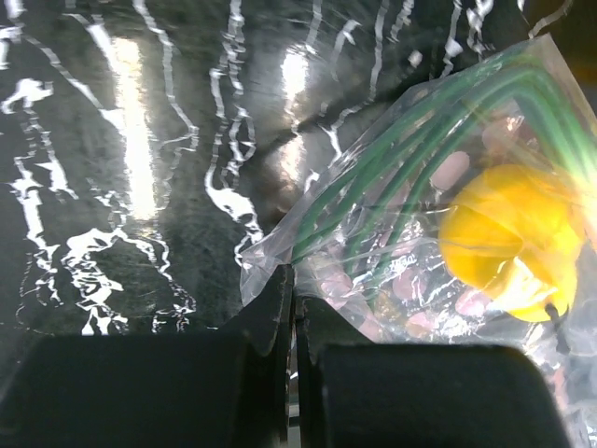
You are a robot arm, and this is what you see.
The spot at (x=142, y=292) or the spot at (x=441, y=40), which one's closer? the spot at (x=441, y=40)
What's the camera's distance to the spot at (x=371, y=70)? 18.3 cm
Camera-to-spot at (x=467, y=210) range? 20.7 cm
